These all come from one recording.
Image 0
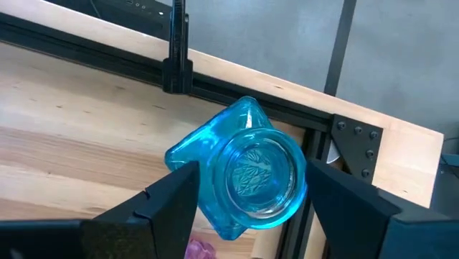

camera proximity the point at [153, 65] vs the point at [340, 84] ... the point at [153, 65]
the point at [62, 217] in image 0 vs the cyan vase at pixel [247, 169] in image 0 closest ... the cyan vase at pixel [247, 169] in image 0
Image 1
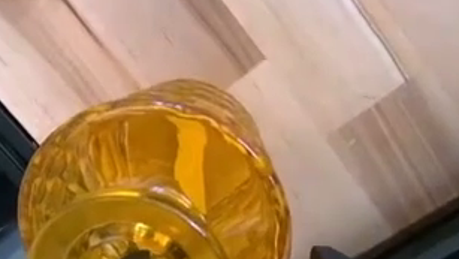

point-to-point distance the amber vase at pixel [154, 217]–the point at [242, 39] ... 104 mm
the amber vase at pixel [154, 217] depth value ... 96 mm
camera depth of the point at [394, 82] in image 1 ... 186 mm
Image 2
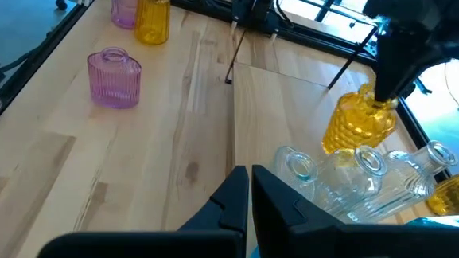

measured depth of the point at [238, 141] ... 353 mm
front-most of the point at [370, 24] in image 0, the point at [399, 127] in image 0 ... the point at [399, 127] in image 0
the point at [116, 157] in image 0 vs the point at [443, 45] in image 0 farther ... the point at [443, 45] in image 0
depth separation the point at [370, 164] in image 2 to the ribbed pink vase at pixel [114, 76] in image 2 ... 82 mm
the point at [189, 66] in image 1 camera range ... 188 mm
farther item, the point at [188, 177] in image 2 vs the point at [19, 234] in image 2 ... the point at [188, 177] in image 2
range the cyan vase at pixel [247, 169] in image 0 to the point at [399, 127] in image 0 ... 246 mm
